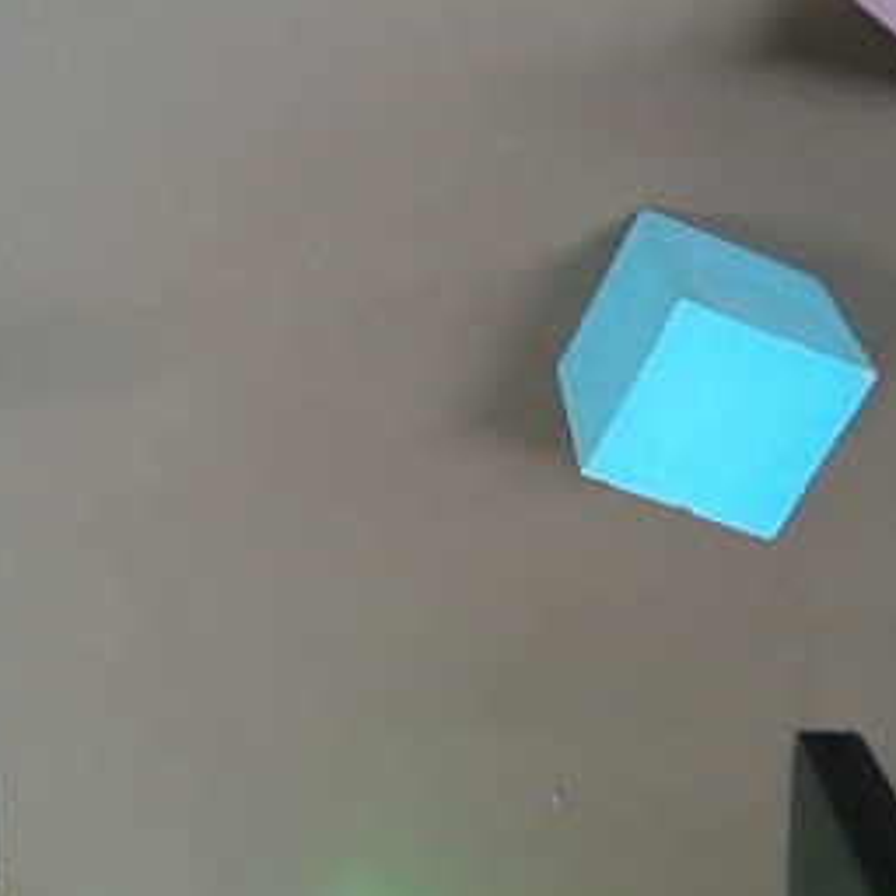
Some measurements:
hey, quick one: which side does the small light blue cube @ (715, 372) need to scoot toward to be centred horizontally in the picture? Left
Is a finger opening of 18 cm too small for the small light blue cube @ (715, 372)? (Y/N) N
